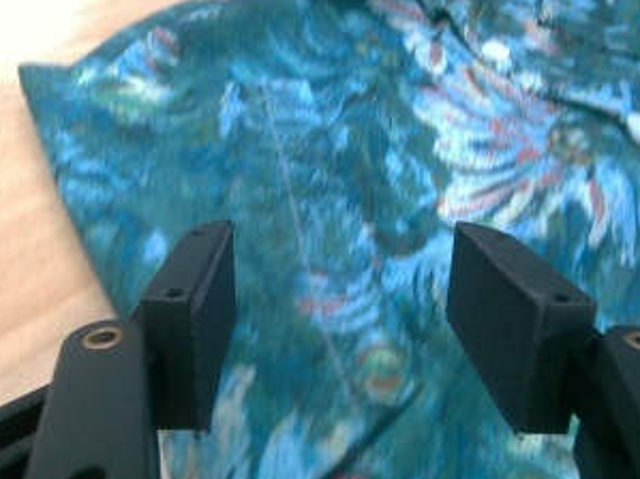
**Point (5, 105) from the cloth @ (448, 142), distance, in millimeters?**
165 millimeters

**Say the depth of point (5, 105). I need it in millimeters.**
166 millimeters

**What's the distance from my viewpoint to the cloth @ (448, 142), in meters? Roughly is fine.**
0.17 meters

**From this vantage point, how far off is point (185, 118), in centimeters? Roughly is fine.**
16 centimeters

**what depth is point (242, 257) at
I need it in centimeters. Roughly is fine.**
14 centimeters

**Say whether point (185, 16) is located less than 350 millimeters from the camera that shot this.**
yes

